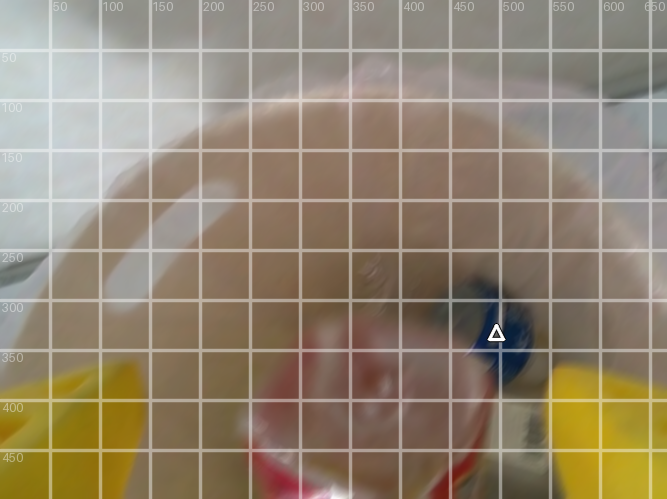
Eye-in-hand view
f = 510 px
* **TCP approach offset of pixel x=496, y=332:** 17.9 centimeters
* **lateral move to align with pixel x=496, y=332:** right by 9.3 centimeters
